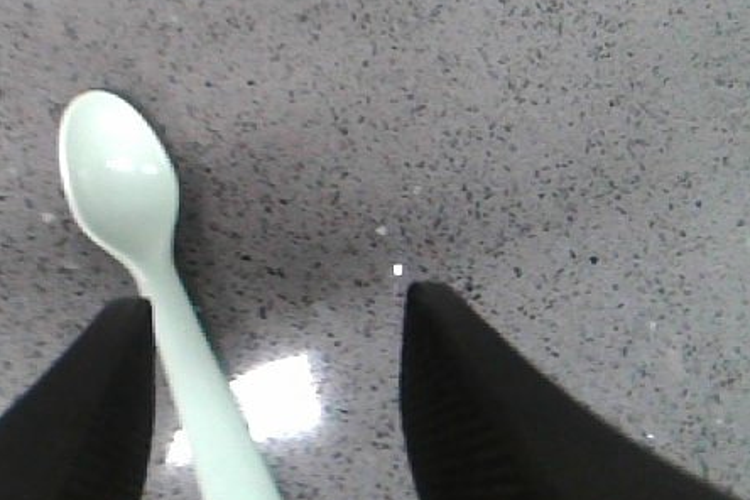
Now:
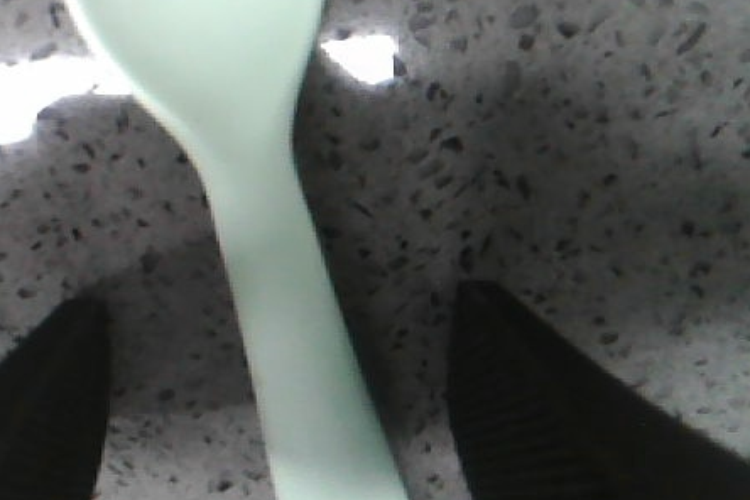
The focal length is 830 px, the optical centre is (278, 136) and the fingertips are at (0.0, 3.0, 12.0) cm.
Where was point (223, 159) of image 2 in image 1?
[141, 266]
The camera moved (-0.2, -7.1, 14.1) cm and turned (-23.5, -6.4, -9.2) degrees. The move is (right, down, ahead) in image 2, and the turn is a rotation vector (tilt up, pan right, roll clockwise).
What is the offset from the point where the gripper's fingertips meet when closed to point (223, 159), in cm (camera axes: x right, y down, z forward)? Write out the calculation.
Same point in image 1: (141, 266)
Lens distortion: small
Without the rotation = (141, 266) rotated by (23.5, 6.4, 9.2) degrees = (242, -95)
Shift in y = -95 - 159 = -254 px
Pixels from centre = -95 - 136 = -231 px
Depth = (focal length * move down - pixels from centre * move ahead) / shift = (830 * (-7.1) - (-231) * 14.1) / (-254) = (-5893 - (-3257.1)) / (-254) = -2635.9 / (-254) = 10.4 cm
Right of the camera = (x - centre x) * depth / focal length = (223 - 278) * 10.4 / 830 = -0.7 cm
Down from the camera = (y - centre y) * depth / focal length = (159 - 136) * 10.4 / 830 = 0.3 cm
Offset = (right, down, depth) - fingertips = (-0.7, 0.3, 10.4) - (0.0, 3.0, 12.0) = (-0.7, -2.7, -1.6) cm
Between the fingers? no
